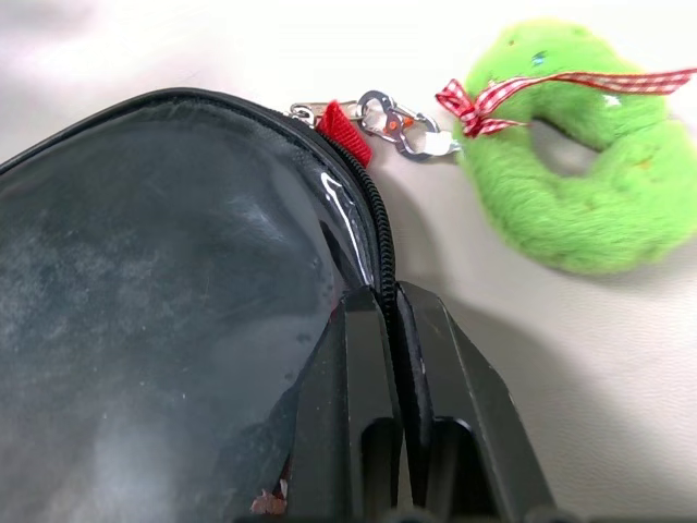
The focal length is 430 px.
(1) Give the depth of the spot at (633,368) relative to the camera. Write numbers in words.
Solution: Ten centimetres.
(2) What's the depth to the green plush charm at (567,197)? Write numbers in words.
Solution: Ten centimetres.
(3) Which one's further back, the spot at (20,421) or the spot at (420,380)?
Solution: The spot at (20,421).
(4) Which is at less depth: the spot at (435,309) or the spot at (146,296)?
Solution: The spot at (435,309).
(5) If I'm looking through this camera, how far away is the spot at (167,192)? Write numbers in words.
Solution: Thirteen centimetres.
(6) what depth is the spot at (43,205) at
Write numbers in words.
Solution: Fourteen centimetres.
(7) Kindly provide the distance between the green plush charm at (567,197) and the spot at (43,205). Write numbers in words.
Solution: Sixteen centimetres.
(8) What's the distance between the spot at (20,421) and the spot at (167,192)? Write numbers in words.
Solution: Seven centimetres.
